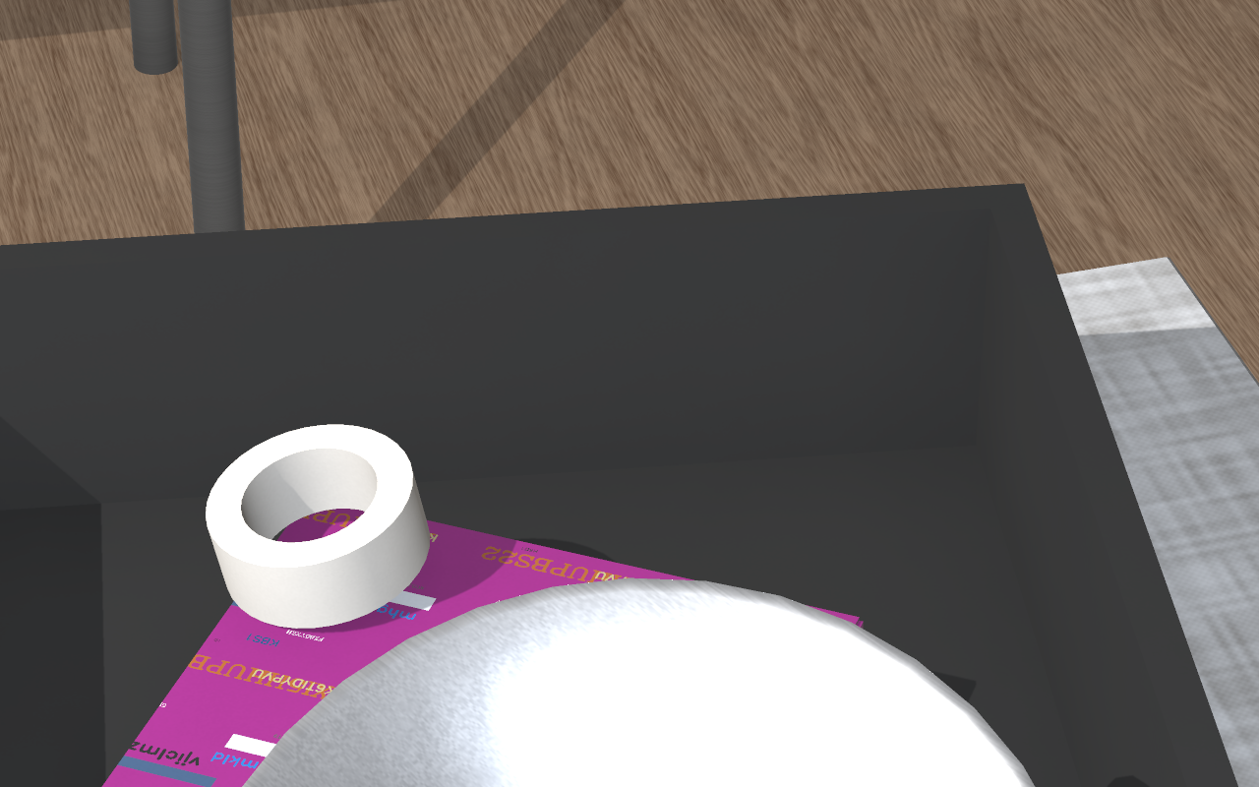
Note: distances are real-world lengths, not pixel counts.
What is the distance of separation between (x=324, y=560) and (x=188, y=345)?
0.105 meters

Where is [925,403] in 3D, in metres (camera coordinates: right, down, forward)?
(0.075, 0.003, 1.053)

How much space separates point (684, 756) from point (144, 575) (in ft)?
0.732

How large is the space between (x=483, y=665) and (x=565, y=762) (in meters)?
0.026

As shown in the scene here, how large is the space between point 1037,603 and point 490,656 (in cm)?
19.7

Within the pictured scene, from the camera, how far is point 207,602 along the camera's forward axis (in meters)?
1.009

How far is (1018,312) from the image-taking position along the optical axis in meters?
0.993

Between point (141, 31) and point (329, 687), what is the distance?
1726 mm

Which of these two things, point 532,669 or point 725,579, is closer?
point 532,669

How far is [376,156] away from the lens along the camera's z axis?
2553mm

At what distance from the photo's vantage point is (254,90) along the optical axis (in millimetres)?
2616

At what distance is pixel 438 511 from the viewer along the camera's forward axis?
103.9cm

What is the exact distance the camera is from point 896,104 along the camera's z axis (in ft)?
8.543

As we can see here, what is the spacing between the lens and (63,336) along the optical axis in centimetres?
101.2

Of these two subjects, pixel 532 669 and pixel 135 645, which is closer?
pixel 532 669

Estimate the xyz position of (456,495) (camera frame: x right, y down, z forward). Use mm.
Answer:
(-43, 26, 1045)

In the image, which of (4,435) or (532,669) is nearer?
(532,669)

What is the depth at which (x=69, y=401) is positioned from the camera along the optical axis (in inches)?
40.27

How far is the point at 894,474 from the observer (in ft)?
3.452

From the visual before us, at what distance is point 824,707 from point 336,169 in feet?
5.690

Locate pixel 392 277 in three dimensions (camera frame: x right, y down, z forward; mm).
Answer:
(-58, -28, 1012)
